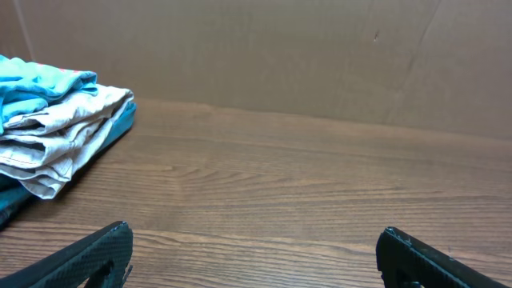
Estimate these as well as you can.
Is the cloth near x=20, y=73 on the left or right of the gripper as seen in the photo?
left
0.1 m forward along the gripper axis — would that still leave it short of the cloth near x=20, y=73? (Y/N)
Y
